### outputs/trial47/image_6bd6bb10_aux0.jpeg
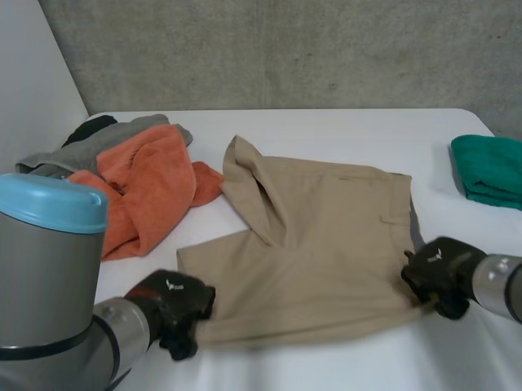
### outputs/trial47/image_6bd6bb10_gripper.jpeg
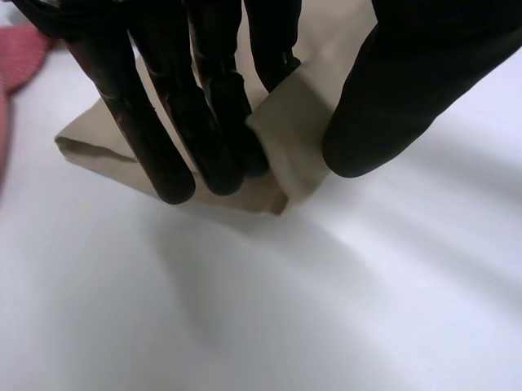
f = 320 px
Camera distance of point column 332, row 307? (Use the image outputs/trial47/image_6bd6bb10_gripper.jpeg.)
about 16.6 cm
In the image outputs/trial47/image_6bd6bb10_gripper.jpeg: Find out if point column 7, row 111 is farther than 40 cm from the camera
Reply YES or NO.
NO
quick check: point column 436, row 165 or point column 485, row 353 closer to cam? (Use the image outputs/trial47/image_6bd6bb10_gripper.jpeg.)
point column 485, row 353
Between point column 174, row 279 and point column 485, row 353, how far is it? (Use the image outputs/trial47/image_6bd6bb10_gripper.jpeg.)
about 16.1 cm
